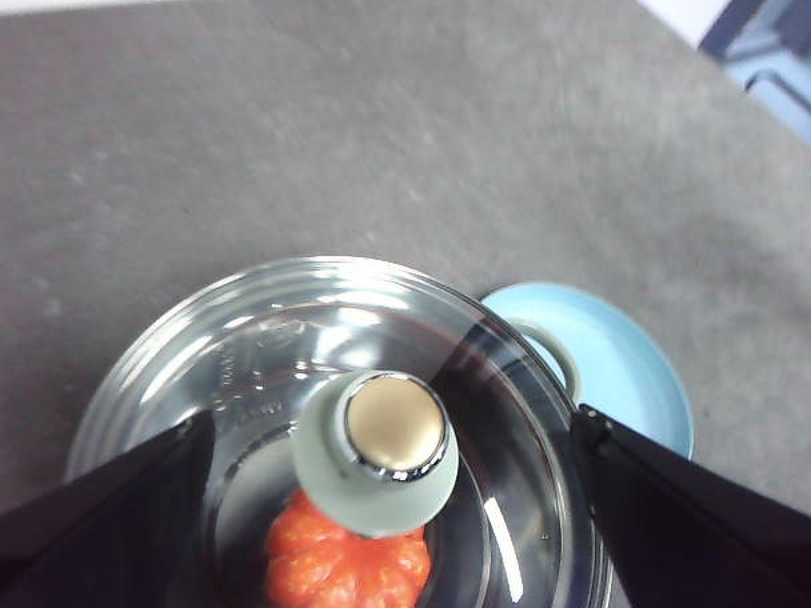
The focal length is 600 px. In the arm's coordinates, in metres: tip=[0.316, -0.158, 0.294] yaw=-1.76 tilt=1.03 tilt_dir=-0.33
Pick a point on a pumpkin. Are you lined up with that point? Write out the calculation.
Pumpkin: pixel (346, 571)
Going straight down, the gripper lands at: (310, 591)
Offset right in the image ≈ 0.015 m
Offset up in the image ≈ 0.009 m
Image right, in the arm's axes = (cos(yaw), sin(yaw)) = (cos(-1.76), sin(-1.76)) = (-0.188, -0.982)
Image up, in the arm's axes = (-sin(yaw), cos(yaw)) = (0.982, -0.188)
Move = offset right × image right + offset up × image up = 0.015 × (-0.188, -0.982) + 0.009 × (0.982, -0.188) = (0.006, -0.016) m
New position = tip + move = (0.316, -0.158) + (0.006, -0.016) = (0.322, -0.174) m
Length of the move = √(0.006² + (-0.016)²) = 0.017 m
Lined up (within 0.02 m)? 0.017 < 0.02, so yes
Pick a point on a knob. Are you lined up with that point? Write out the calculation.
Knob: pixel (378, 451)
Going straight down, the gripper lands at: (310, 591)
Offset right in the image ≈ 0.014 m
Offset up in the image ≈ 0.033 m
Image right, in the arm's axes = (cos(yaw), sin(yaw)) = (cos(-1.76), sin(-1.76)) = (-0.188, -0.982)
Image up, in the arm's axes = (-sin(yaw), cos(yaw)) = (0.982, -0.188)
Move = offset right × image right + offset up × image up = 0.014 × (-0.188, -0.982) + 0.033 × (0.982, -0.188) = (0.030, -0.020) m
New position = tip + move = (0.316, -0.158) + (0.030, -0.020) = (0.346, -0.178) m
Length of the move = √(0.030² + (-0.020)²) = 0.036 m
Lined up (within 0.02 m)? 0.036 ≥ 0.02, so no
